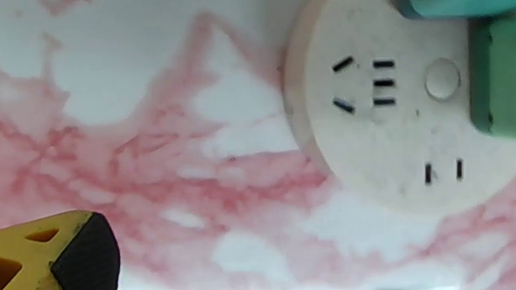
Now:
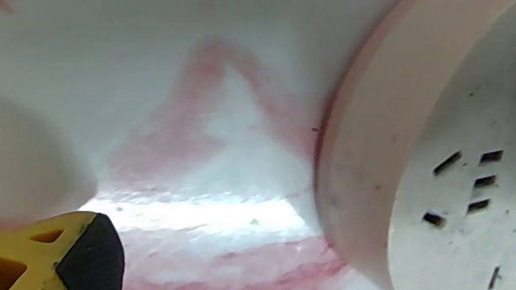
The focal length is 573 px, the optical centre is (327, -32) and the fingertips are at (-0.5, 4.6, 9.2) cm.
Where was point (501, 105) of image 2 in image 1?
[380, 26]
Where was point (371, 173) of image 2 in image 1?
[297, 80]
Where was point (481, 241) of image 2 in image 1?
[399, 133]
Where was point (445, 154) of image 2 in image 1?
[339, 57]
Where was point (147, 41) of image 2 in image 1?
[165, 15]
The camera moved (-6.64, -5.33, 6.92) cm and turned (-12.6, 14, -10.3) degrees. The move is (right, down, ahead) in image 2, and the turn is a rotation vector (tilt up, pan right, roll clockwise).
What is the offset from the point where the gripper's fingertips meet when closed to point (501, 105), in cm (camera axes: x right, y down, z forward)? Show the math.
In image 1: (380, 26)
Lens distortion: small
Without the rotation = (380, 26) rotated by (12.6, -14, 10.3) degrees = (239, -105)
Disparity in x = 239 − 501 = -262 px
Pixels from centre = 239 − 327 = -88 px
Depth = (focal length × move right − pixels from centre × move ahead) ÷ disparity = (573 × (-6.64) − (-88) × 6.92) ÷ (-262) = (-3804.72 − (-608.96)) ÷ (-262) = -3195.76 ÷ (-262) = 12.2 cm
Right of the camera ≈ 3.9 cm
Down from the camera ≈ 3.1 cm
Offset = (right, down, depth) − fingertips = (3.9, 3.1, 12.2) − (-0.5, 4.6, 9.2) = (4.4, -1.5, 3.0) cm
If I closed now, would that point be between the fingertips? no
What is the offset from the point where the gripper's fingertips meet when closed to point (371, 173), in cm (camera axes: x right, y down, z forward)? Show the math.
In image 1: (297, 80)
Lens distortion: small
Without the rotation = (297, 80) rotated by (12.6, -14, 10.3) degrees = (145, -65)
Disparity in y = -65 − 173 = -238 px
Pixels from centre = -65 − (-32) = -33 px
Depth = (focal length × move down − pixels from centre × move ahead) ÷ disparity = (573 × (-5.33) − (-33) × 6.92) ÷ (-238) = (-3054.09 − (-228.36)) ÷ (-238) = -2825.73 ÷ (-238) = 11.9 cm
Right of the camera ≈ 0.9 cm
Down from the camera ≈ 4.5 cm
Offset = (right, down, depth) − fingertips = (0.9, 4.5, 11.9) − (-0.5, 4.6, 9.2) = (1.4, -0.1, 2.7) cm
If I closed now, would that point be between the fingertips? no
